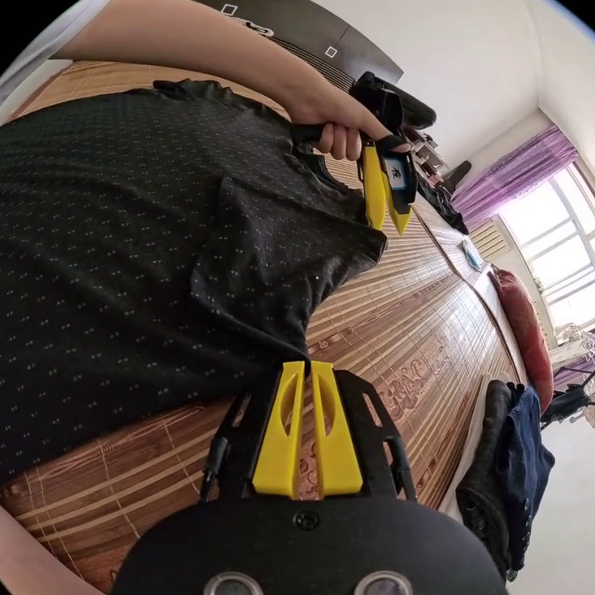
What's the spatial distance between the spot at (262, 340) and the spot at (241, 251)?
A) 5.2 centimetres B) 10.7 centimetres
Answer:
B
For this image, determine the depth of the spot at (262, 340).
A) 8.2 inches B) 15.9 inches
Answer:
A
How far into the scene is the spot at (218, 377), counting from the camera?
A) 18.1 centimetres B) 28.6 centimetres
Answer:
A
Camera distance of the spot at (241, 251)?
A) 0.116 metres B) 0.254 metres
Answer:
B
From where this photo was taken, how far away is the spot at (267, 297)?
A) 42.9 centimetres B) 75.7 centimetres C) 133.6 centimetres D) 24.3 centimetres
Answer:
D
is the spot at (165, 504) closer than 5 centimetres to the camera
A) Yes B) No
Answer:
B
